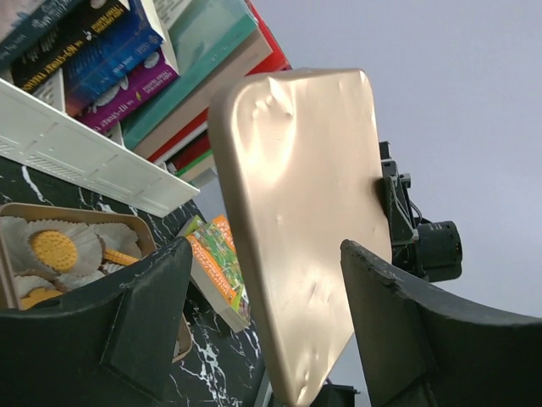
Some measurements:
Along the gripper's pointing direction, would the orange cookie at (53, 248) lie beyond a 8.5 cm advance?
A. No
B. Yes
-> B.
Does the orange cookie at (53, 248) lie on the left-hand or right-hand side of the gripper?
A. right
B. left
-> B.
